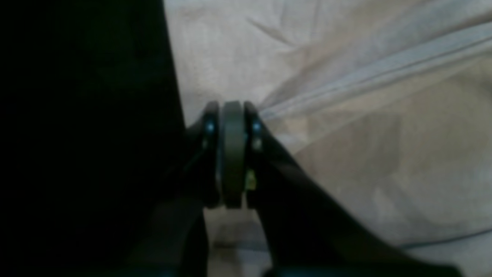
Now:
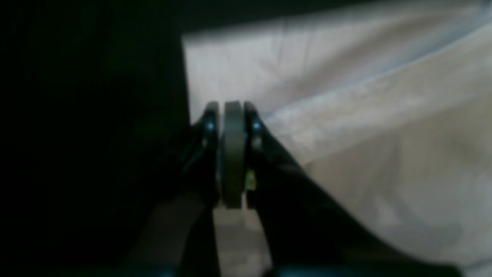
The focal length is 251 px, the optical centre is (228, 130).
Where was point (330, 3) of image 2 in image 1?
out of view
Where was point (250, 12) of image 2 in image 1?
out of view
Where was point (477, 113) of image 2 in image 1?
out of view
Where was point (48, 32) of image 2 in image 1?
out of view
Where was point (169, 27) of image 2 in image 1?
out of view
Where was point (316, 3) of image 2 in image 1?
out of view
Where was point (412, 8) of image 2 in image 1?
out of view
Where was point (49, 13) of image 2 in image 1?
out of view
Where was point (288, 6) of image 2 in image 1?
out of view
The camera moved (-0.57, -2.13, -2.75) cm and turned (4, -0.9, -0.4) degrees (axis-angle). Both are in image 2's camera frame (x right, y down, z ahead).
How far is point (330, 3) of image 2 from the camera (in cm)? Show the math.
Match in image 1: out of view, so can't triangulate
Estimated depth ≈ 14.5 cm
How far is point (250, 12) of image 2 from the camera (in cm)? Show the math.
Match in image 1: out of view, so can't triangulate
Estimated depth ≈ 15.2 cm
